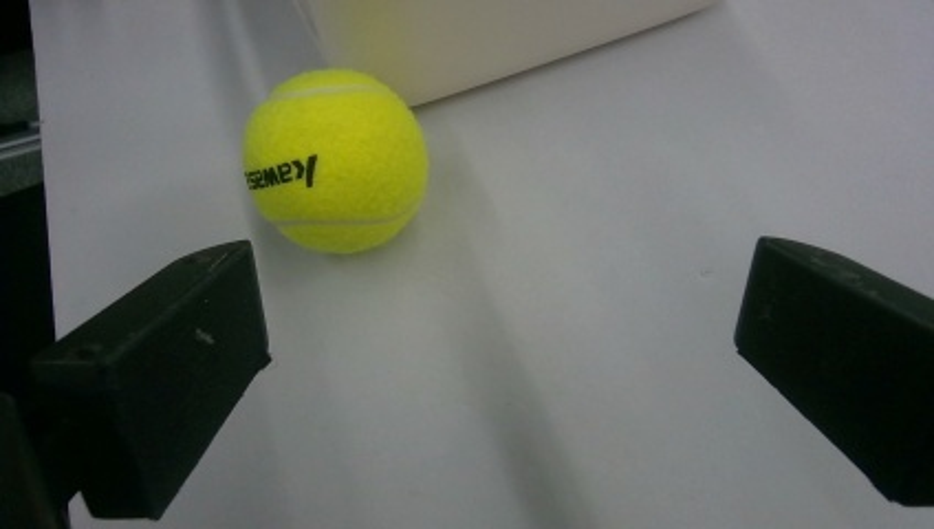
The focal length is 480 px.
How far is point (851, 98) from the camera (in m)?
0.26
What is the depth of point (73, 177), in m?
0.22
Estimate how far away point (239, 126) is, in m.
0.23
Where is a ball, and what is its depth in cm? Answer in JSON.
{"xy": [335, 159], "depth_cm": 15.2}
